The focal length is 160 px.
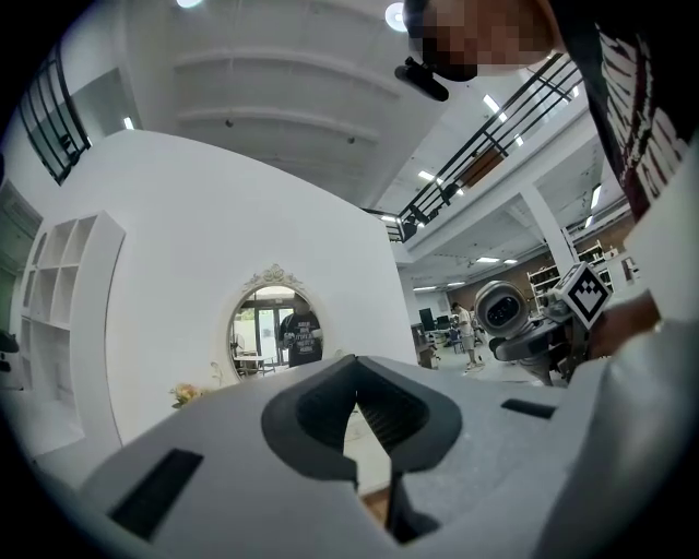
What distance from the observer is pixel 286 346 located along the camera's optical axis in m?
0.738

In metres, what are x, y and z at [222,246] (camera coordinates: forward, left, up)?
(0.726, 0.679, 0.164)

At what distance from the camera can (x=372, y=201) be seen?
207.40 inches

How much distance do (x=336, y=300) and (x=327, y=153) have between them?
4.742 meters

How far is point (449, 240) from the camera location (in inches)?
114.82

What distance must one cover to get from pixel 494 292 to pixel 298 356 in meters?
0.812

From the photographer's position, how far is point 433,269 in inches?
181.31

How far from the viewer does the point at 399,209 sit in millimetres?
5847

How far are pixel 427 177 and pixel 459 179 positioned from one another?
99.78 inches

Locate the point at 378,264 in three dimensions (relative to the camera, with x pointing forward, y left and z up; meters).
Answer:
(1.109, -0.181, 0.086)

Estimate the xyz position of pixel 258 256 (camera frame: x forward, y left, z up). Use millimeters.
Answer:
(793, 491, 112)

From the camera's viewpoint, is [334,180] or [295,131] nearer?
[295,131]

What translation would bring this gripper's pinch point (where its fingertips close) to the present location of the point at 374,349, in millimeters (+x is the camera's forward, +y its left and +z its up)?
(770, -117, -358)

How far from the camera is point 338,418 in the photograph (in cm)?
8.1

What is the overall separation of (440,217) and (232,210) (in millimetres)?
3254

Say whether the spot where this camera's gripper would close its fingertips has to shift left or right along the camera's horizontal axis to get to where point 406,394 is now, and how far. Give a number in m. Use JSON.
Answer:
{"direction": "right", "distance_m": 0.017}

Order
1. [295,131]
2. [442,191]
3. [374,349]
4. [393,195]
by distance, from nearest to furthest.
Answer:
[374,349] → [442,191] → [295,131] → [393,195]

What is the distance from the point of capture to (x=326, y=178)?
4768mm

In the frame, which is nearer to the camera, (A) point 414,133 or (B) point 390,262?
(B) point 390,262

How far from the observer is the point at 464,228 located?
248.6cm

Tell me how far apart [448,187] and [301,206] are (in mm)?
3067

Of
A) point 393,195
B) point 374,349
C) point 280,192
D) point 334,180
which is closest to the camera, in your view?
point 374,349

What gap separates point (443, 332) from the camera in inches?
199.97

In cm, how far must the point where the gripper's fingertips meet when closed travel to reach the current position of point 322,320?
74.1

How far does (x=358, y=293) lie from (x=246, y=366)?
27.63 inches

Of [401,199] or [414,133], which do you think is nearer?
[414,133]

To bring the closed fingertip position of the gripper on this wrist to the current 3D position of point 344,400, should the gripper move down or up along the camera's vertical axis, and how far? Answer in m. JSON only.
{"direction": "down", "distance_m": 0.023}
